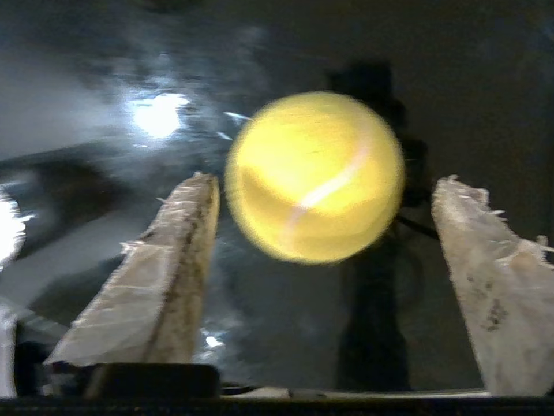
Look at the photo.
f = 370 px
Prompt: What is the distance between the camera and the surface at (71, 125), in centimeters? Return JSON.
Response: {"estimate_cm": 21.4}

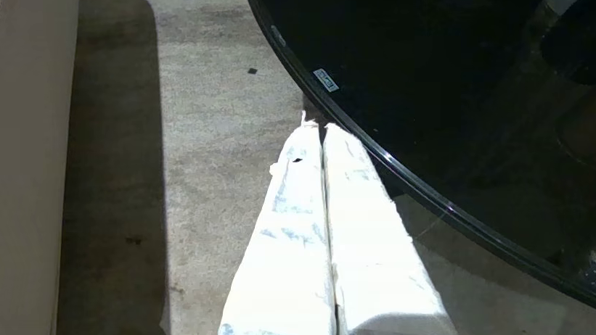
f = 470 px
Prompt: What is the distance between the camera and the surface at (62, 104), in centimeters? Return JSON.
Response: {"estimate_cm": 60.1}

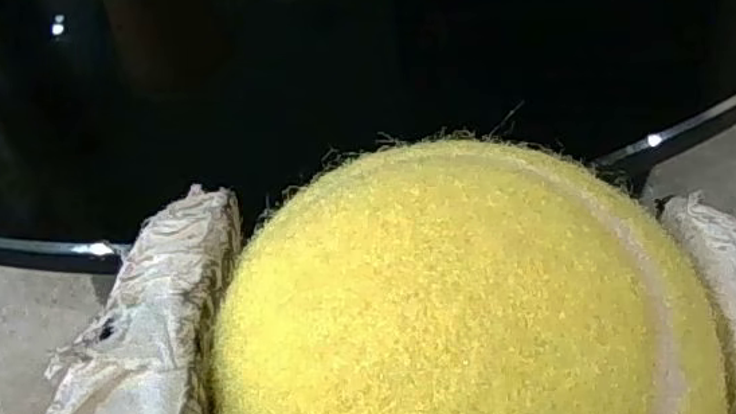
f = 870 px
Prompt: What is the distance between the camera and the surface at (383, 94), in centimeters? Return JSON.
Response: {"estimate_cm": 44.1}

